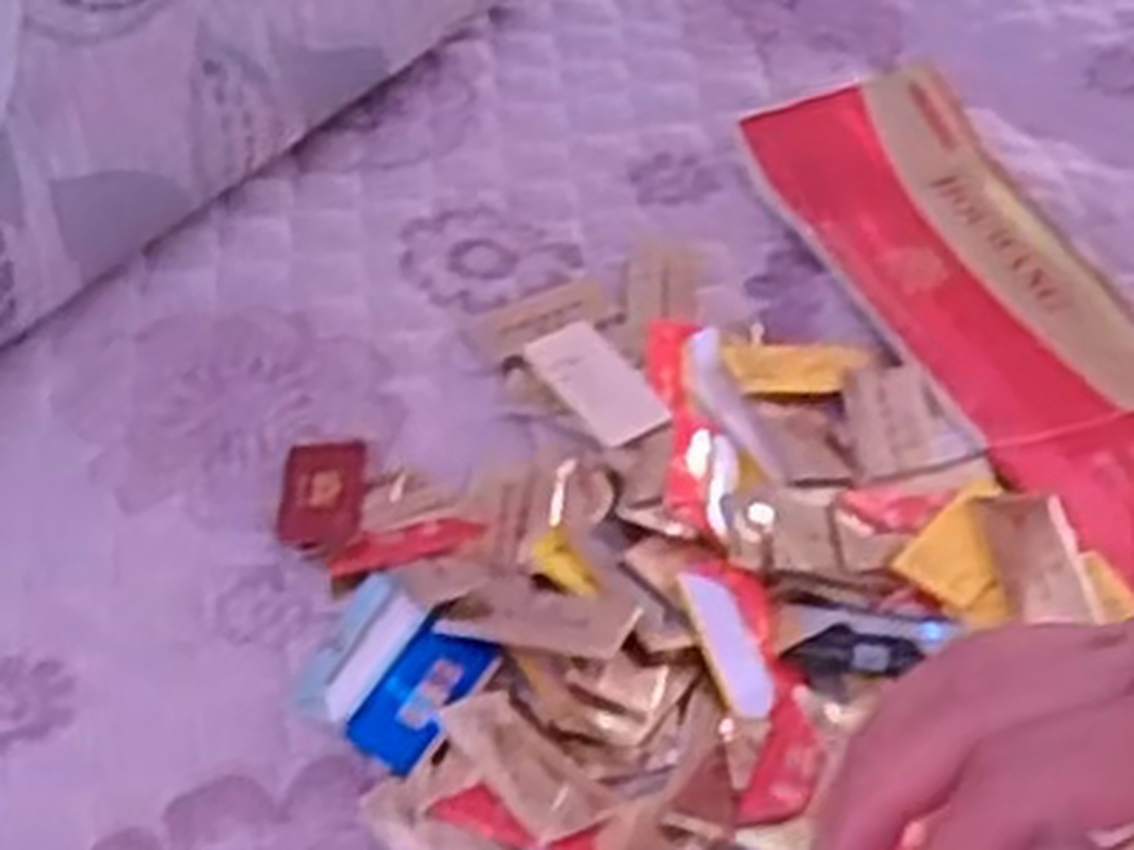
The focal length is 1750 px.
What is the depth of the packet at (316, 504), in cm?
54.7
